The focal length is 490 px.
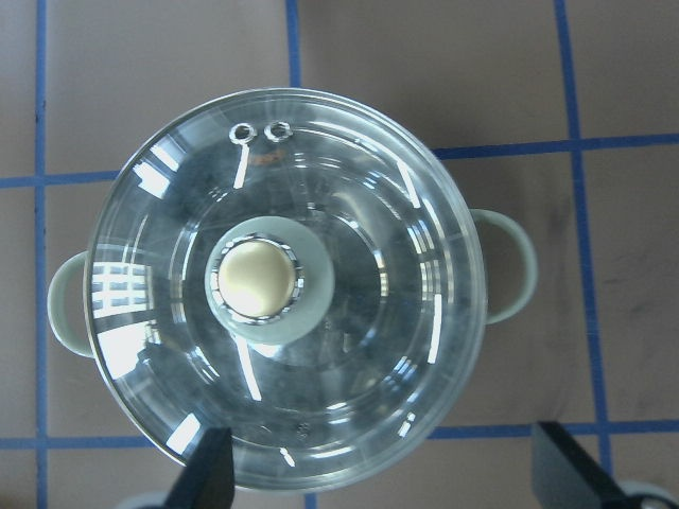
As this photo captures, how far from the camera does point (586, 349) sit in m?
0.41

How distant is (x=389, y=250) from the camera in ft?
1.14

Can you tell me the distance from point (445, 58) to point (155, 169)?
0.890 feet

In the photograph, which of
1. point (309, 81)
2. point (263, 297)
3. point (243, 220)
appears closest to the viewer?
point (263, 297)

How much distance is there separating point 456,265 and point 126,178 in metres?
0.22

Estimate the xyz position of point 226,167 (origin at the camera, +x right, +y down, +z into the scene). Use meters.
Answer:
(-0.084, -0.059, 0.343)

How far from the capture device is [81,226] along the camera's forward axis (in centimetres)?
45.2

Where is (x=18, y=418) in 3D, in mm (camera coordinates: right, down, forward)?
(-298, 152, 443)

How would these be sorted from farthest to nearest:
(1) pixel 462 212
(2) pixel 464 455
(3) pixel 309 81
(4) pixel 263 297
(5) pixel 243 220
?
(3) pixel 309 81, (2) pixel 464 455, (5) pixel 243 220, (1) pixel 462 212, (4) pixel 263 297

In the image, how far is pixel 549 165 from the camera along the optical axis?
1.400 feet

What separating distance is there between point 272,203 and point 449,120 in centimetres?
18.1

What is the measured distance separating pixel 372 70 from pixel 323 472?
1.094 feet

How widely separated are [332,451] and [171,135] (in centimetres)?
22.5

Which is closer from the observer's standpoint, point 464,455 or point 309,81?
point 464,455

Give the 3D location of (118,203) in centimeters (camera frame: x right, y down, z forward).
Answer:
(-14.7, -3.1, 31.6)

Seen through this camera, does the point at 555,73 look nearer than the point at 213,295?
No

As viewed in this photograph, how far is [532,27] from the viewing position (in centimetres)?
43.6

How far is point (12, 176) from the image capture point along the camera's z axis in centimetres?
46.0

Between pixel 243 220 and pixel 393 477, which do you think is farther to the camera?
pixel 393 477

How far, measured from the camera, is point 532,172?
427mm

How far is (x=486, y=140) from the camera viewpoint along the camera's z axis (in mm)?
432

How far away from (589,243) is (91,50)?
0.49 m

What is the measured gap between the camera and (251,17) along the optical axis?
0.45m
